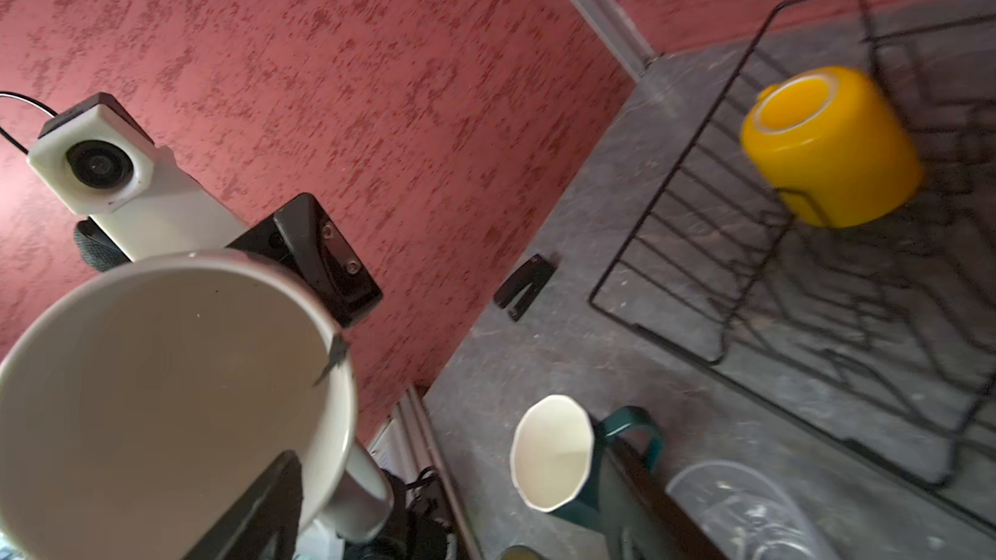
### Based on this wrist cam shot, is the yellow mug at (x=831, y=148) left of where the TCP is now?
Nope

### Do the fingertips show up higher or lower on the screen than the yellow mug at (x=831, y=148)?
Lower

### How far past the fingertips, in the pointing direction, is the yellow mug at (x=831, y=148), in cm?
22.5 cm

